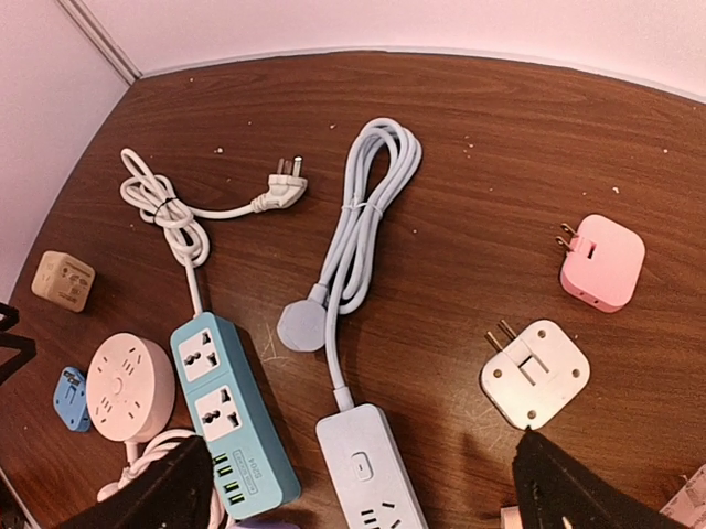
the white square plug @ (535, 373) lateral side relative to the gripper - right
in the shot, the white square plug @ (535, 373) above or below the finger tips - above
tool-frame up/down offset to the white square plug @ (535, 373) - down: 6.5 cm
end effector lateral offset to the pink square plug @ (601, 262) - right: 17.3 cm
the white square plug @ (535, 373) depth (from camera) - 21.5 cm
